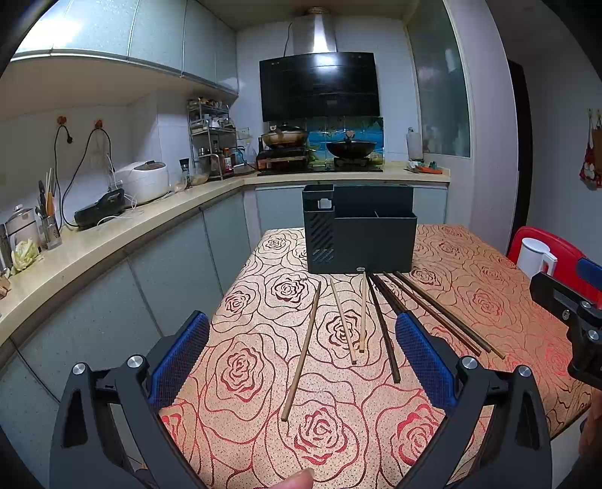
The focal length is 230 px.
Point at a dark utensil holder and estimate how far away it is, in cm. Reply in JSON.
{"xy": [356, 226], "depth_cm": 40.2}
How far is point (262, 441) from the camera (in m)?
0.162
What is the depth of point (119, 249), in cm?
48.0
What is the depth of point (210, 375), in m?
0.239
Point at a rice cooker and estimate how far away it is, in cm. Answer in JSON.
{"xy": [145, 180], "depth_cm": 87.2}
